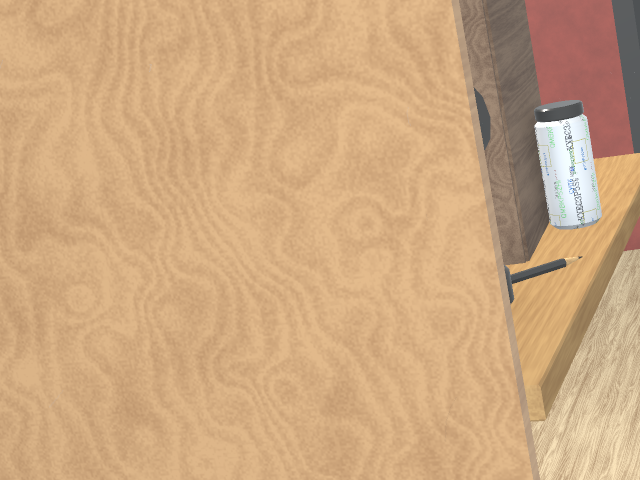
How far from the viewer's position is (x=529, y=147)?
1520 millimetres

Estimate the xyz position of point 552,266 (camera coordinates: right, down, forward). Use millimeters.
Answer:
(237, 27, 1357)

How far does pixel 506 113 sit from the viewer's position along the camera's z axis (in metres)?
1.401

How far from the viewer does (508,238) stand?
1.418 m

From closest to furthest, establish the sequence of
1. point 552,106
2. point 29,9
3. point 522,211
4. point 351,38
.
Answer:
1. point 351,38
2. point 29,9
3. point 522,211
4. point 552,106

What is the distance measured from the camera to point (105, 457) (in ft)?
3.413

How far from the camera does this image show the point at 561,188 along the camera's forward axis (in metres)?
1.519

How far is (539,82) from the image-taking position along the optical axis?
14.234ft

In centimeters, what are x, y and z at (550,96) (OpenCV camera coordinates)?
(75.2, -46.8, 434.1)

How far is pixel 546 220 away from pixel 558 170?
81 millimetres

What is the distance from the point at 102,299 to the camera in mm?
1005

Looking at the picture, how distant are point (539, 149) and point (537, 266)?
222mm

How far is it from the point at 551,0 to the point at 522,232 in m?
2.998

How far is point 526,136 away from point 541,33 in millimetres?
2886

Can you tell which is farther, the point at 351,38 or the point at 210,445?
the point at 210,445

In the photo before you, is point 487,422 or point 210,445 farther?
point 210,445

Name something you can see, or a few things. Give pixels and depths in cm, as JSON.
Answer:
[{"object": "jar", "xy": [567, 165], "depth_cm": 151.1}]

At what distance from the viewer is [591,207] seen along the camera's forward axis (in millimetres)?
1524
